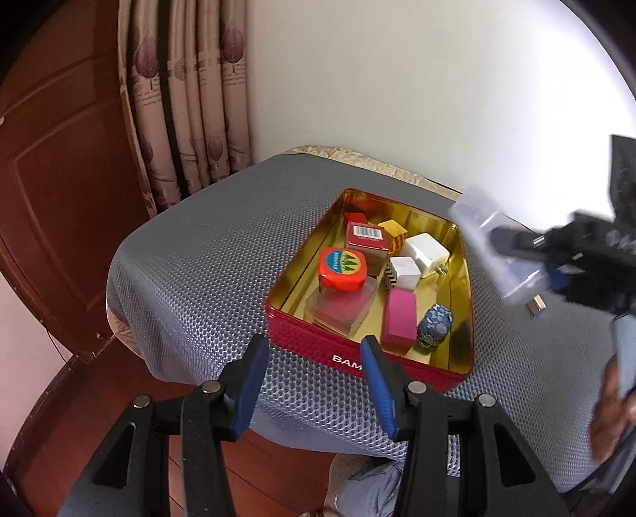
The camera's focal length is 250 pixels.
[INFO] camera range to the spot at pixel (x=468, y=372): 0.151 metres
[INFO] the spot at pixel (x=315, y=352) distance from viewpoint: 0.198 metres
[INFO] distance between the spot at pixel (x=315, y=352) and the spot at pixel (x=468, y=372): 0.129 metres
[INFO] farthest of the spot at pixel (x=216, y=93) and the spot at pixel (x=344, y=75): The spot at pixel (x=216, y=93)
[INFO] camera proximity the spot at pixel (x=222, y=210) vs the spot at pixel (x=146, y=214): The spot at pixel (x=222, y=210)
